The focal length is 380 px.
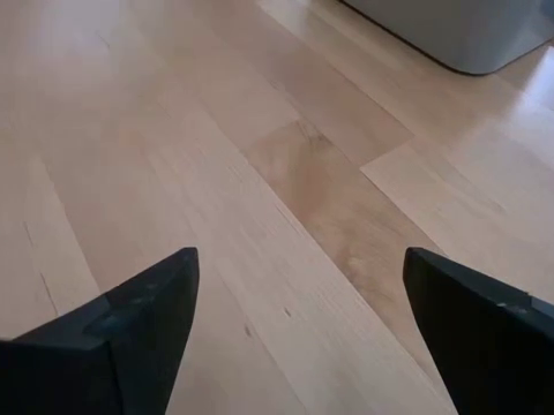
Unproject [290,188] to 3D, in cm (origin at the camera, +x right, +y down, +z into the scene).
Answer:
(0.7, -1.0, 20.1)

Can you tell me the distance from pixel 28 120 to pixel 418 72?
258 millimetres

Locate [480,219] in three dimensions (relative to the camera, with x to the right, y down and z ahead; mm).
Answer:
(105, 6, 196)

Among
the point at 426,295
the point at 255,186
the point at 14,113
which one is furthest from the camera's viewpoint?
the point at 14,113

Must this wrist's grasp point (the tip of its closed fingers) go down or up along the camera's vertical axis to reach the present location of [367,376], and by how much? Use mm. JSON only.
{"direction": "down", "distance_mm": 48}

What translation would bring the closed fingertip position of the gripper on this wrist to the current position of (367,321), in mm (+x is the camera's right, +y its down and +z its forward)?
(31, 30, 52)

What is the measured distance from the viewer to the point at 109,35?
27.6 cm

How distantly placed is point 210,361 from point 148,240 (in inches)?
2.55

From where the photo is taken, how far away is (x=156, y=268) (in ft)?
0.297

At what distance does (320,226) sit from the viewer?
18.8cm

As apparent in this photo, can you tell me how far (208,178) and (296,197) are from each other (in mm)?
48

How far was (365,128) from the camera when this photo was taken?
232mm

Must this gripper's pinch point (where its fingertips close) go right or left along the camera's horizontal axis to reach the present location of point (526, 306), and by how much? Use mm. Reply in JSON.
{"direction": "right", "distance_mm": 40}

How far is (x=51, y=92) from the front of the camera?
23.5 centimetres

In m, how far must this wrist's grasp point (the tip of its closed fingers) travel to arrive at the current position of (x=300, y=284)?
0.062

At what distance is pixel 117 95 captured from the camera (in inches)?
9.34

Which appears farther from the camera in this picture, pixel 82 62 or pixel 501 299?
pixel 82 62

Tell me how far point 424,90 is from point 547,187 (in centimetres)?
9.6

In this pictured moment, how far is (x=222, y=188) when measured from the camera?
199mm

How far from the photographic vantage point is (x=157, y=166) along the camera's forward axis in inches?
8.05

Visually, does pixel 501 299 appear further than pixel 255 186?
No

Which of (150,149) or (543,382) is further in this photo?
(150,149)

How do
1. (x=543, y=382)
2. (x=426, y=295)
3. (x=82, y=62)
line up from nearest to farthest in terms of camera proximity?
(x=543, y=382) → (x=426, y=295) → (x=82, y=62)

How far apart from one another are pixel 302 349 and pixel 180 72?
19.7 cm

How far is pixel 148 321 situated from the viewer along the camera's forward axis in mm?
71

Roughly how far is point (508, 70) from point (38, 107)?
32.0 cm

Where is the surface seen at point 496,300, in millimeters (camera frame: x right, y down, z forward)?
(43, 18, 75)
